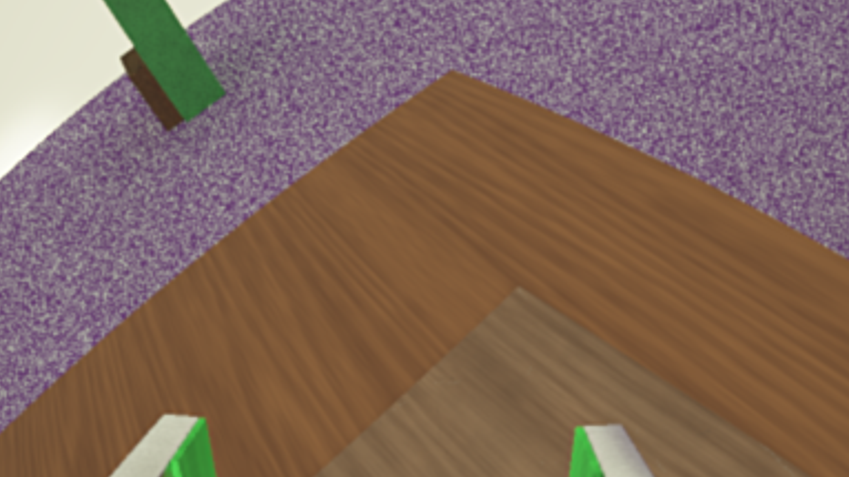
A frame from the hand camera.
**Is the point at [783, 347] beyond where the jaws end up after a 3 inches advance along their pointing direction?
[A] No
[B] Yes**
[B] Yes

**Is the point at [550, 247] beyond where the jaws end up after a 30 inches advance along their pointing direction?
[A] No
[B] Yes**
[A] No

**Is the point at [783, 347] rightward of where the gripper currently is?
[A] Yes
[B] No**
[A] Yes

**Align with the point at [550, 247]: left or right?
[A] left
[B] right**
[B] right

